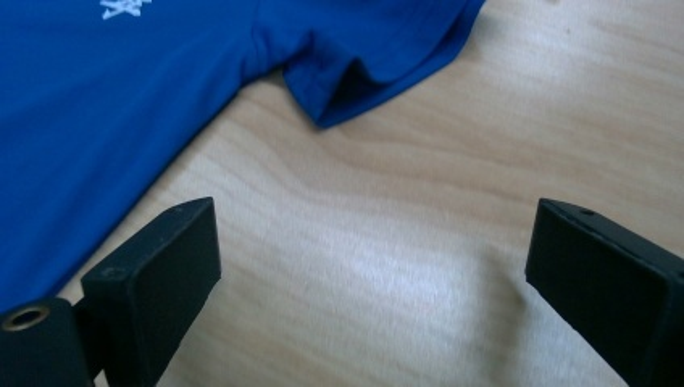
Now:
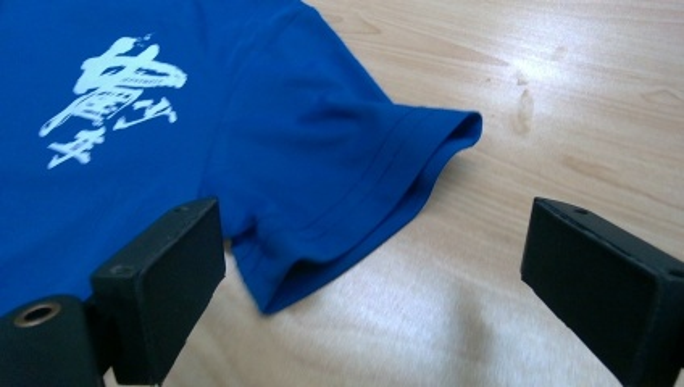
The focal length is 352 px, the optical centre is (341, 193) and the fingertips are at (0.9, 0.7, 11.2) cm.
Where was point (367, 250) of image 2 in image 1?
[410, 84]
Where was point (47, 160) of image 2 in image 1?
[100, 13]
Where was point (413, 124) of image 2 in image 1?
out of view
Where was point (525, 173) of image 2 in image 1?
[556, 30]
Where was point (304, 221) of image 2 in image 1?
[358, 45]
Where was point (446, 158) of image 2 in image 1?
[477, 8]
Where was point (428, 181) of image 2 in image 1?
[463, 29]
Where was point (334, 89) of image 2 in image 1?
out of view
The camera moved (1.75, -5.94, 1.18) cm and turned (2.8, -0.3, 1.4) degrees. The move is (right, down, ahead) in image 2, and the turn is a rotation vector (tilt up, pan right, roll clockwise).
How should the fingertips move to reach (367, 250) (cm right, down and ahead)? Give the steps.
Match in image 1: (410, 84)
Lens distortion: small
Corrected for the turn = (410, 84) rotated by (-2.8, 0.3, -1.4) degrees = (409, 101)
Disparity in y = 101 - 250 = -149 px
Pixels from centre = 101 - 193 = -92 px
Depth = (focal length * move down - pixels from centre * move ahead) / disparity = (352 * (-5.94) - (-92) * 1.18) / (-149) = (-2090.88 - (-108.56)) / (-149) = -1982.32 / (-149) = 13.3 cm
Right of the camera = (x - centre x) * depth / focal length = (367 - 341) * 13.3 / 352 = 1.0 cm
Down from the camera = (y - centre y) * depth / focal length = (250 - 193) * 13.3 / 352 = 2.2 cm
From the fingertips = (right, down, depth) - fingertips = (1.0, 2.2, 13.3) - (0.9, 0.7, 11.2) = (0.1, 1.5, 2.1) cm
Between the fingers? no
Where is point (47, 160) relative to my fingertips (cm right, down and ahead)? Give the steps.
Match in image 1: (100, 13)
Lens distortion: small
Corrected for the turn = (100, 13) rotated by (-2.8, 0.3, -1.4) degrees = (104, 40)
Disparity in y = 40 - 160 = -120 px
Pixels from centre = 40 - 193 = -153 px
Depth = (focal length * move down - pixels from centre * move ahead) / disparity = (352 * (-5.94) - (-153) * 1.18) / (-120) = (-2090.88 - (-180.54)) / (-120) = -1910.34 / (-120) = 15.9 cm
Right of the camera = (x - centre x) * depth / focal length = (47 - 341) * 15.9 / 352 = -13.3 cm
Down from the camera = (y - centre y) * depth / focal length = (160 - 193) * 15.9 / 352 = -1.5 cm
From the fingertips = (right, down, depth) - fingertips = (-13.3, -1.5, 15.9) - (0.9, 0.7, 11.2) = (-14.2, -2.2, 4.7) cm
Between the fingers? no
